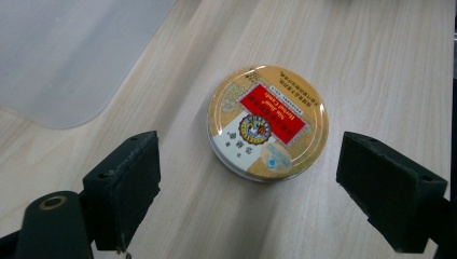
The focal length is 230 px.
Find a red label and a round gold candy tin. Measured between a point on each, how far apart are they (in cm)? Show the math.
Red label: pixel (261, 103), depth ≈ 13.8 cm
Round gold candy tin: pixel (268, 120), depth ≈ 13.4 cm
Gap in the image plane ≈ 1.1 cm
Depth gap = 13.8 - 13.4 = 0.4 cm
Total distance = sqrt(gap in the image plane^2 + depth gap^2) = sqrt(1.1^2 + 0.4^2) = 1.2 cm
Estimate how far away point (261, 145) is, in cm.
12.8
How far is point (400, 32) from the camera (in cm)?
19.7
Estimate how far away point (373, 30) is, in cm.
19.6
